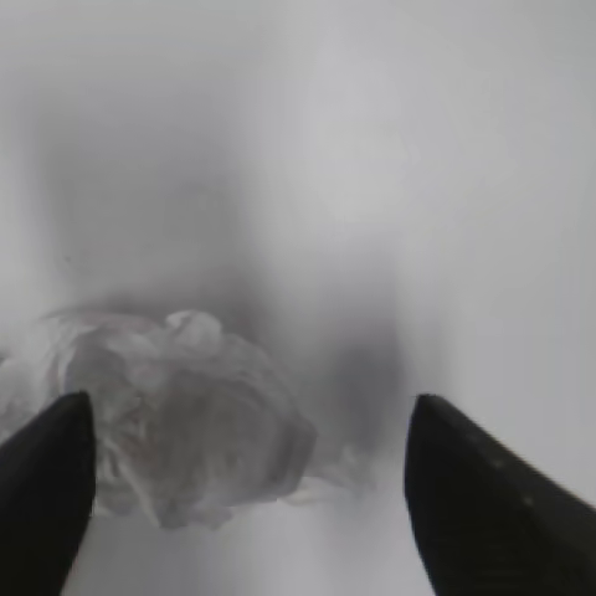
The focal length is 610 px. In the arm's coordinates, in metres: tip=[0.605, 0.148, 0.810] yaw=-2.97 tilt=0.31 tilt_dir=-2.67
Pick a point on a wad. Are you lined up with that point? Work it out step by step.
Wad: at (176, 424)
Going straight down, the gripper lands at: (213, 380)
Error right in the picture ≈ -0.010 m
Error up in the picture ≈ -0.010 m
Picture right, in the arm's axes = (cos(yaw), sin(yaw)) = (cos(-2.97), sin(-2.97)) = (-0.985, -0.171)
Picture up, in the arm's axes = (-sin(yaw), cos(yaw)) = (0.171, -0.985)
Move = error right · picture right + error up · picture up = -0.010 · (-0.985, -0.171) + (-0.010) · (0.171, -0.985) = (0.008, 0.012) m
Goal = tip + move = (0.605, 0.148) + (0.008, 0.012) = (0.613, 0.160) m
Distance to move = √(0.008² + 0.012²) = 0.014 m
Lined up (within 0.02 m)? 0.014 < 0.02, so yes
